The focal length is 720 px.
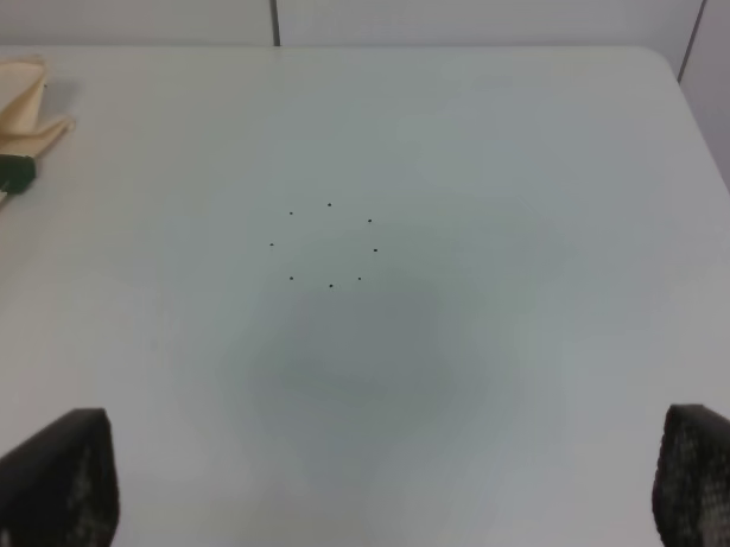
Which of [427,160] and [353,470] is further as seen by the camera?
[427,160]

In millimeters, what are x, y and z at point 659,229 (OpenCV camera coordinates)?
(211, -31, 522)

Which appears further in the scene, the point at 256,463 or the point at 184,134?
the point at 184,134

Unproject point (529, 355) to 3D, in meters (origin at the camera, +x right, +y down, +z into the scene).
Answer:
(0.100, 0.050, 0.442)

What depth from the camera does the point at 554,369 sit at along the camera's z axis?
43.5 cm

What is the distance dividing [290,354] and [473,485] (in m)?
0.133

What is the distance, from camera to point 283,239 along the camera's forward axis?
0.506 m

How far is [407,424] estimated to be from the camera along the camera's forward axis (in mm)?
406

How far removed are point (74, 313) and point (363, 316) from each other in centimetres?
18.2

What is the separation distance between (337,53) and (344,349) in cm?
33.7

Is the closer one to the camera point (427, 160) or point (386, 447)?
point (386, 447)

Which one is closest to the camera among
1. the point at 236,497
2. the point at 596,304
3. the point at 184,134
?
the point at 236,497

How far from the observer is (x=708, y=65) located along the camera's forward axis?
0.692 metres

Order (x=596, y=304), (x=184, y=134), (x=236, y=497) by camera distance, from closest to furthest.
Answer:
(x=236, y=497) < (x=596, y=304) < (x=184, y=134)

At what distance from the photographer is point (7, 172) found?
1.739ft

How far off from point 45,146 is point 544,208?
0.384 meters

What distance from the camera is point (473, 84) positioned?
63.8cm

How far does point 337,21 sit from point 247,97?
12.7 centimetres

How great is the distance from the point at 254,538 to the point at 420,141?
341mm

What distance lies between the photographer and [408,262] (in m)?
0.494

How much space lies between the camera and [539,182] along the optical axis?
55.3cm

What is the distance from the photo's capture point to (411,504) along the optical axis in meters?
0.374

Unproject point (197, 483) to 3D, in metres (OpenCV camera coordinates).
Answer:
(-0.088, 0.110, 0.381)
